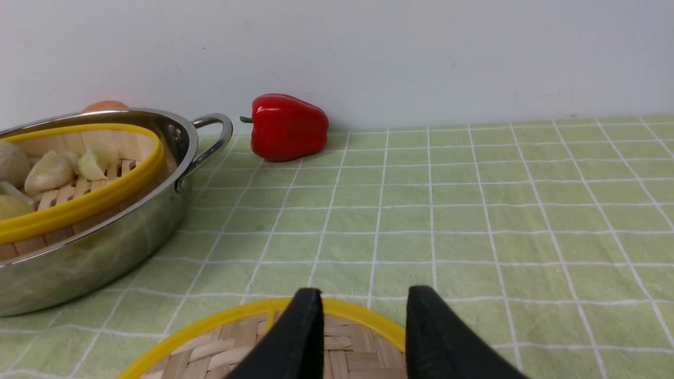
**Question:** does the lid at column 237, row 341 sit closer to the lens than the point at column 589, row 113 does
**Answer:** yes

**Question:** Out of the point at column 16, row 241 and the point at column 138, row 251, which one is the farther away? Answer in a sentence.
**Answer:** The point at column 138, row 251 is more distant.

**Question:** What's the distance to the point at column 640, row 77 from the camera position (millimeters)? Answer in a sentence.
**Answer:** That's 524 millimeters.

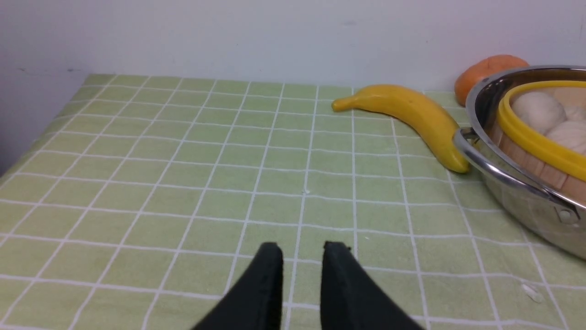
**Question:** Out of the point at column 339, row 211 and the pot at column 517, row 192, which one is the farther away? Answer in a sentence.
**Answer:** The point at column 339, row 211 is more distant.

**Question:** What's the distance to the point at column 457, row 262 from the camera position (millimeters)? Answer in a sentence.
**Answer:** That's 316 millimeters.

